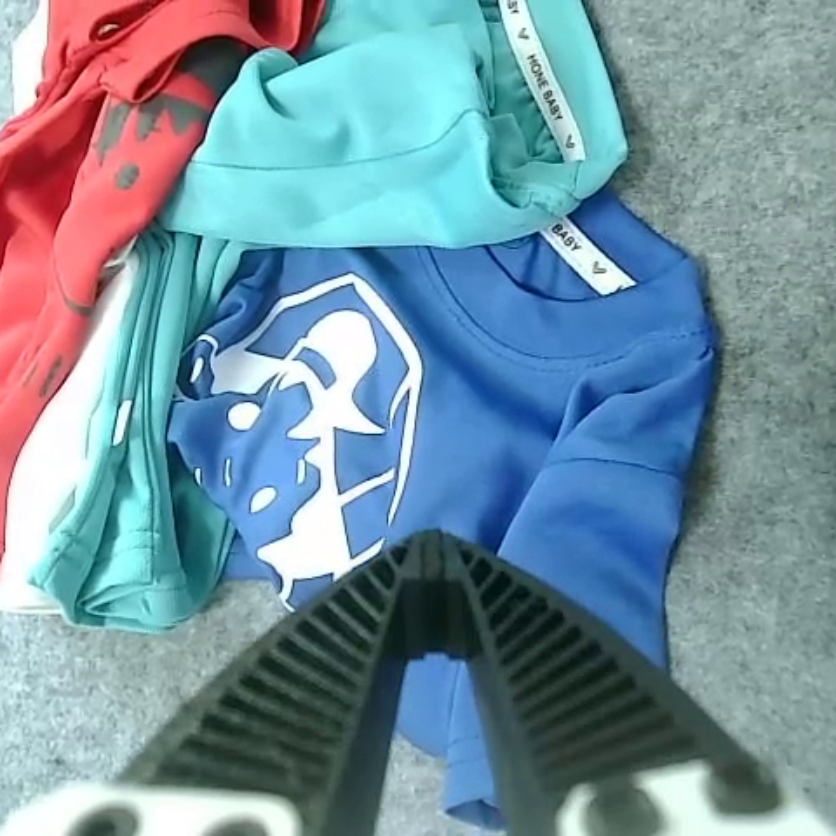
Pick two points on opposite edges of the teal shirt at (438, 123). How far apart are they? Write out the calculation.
Physical size: about 14.0 cm
Edges: (211, 123), (620, 123)
Size in the image = 620 - 211 = 409 px
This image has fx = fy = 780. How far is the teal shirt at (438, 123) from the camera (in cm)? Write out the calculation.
Depth = focal length * physical size / size in the image = 780 * 14.0 / 409 = 26.7 cm
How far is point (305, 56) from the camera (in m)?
0.30
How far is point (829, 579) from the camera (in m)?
0.22
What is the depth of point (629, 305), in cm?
25.4
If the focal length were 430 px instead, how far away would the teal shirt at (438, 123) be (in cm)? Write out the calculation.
Depth = focal length * physical size / size in the image = 430 * 14.0 / 409 = 14.7 cm
